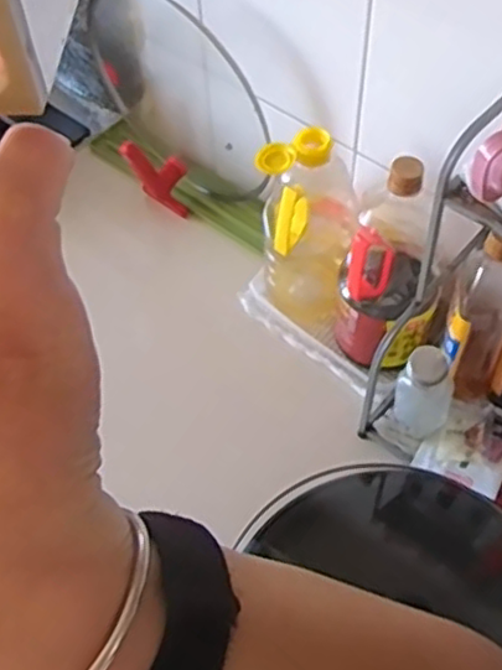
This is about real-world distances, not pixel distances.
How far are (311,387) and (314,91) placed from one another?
1.209 feet

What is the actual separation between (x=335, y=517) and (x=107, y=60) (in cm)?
71.8

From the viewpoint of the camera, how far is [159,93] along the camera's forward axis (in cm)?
112.7

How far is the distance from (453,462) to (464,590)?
137 millimetres

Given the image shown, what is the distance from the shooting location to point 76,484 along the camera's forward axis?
0.19 m

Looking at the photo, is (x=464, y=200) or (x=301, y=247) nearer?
(x=464, y=200)

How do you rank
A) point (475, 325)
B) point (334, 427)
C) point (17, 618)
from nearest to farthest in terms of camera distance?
point (17, 618)
point (475, 325)
point (334, 427)

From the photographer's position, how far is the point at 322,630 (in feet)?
0.77

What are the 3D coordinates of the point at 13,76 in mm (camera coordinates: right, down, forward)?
(-52, -56, 165)

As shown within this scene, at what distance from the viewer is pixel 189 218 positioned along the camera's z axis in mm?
1153

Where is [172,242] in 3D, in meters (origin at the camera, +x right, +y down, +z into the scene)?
(-0.120, -0.143, 1.171)

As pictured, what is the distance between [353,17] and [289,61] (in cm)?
14.4

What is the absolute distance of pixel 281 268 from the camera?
3.411 feet

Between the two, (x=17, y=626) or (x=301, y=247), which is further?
(x=301, y=247)

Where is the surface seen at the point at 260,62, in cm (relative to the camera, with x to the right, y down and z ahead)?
(1.3, -34.8, 96.2)

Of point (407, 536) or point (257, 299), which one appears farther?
point (257, 299)

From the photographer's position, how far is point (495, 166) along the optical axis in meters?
0.58

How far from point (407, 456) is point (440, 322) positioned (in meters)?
0.16

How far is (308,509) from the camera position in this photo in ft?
2.85

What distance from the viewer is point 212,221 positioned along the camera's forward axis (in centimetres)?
115.4

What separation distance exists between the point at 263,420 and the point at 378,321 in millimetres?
223

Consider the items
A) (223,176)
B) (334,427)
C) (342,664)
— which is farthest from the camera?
(223,176)

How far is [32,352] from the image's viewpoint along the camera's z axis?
181 millimetres
